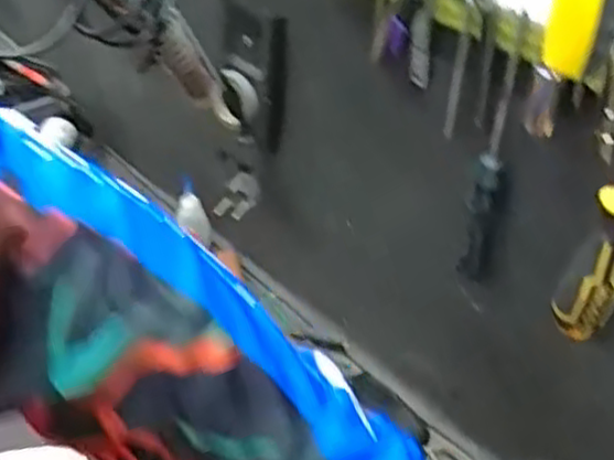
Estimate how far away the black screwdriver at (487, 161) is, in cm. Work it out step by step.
Opposite edges: (516, 55), (470, 280)
Physical size parallel to the image plane ~ 14.6 cm
Apparent size = sqrt((516 - 470)**2 + (280 - 55)**2) = 230 px
Focal length ~ 790 px
Distance from the camera = focal length * physical size / apparent size = 790 * 14.6 / 230 = 50.1 cm
